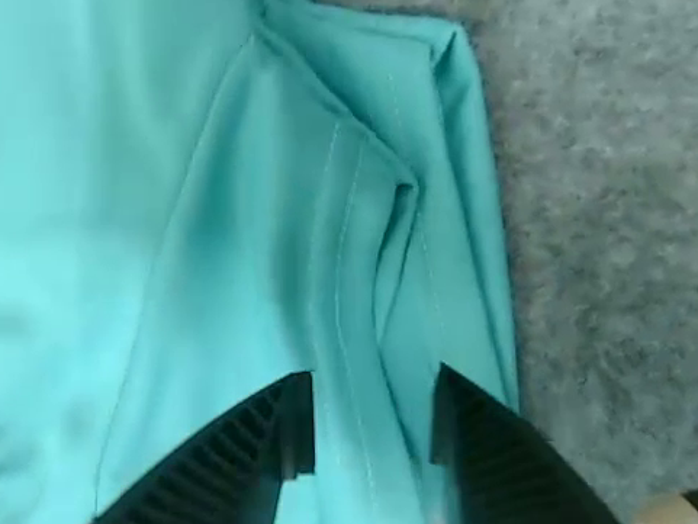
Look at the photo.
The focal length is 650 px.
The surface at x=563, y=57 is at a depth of 14 centimetres.
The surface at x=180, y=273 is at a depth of 14 centimetres.
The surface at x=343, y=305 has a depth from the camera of 14 centimetres.
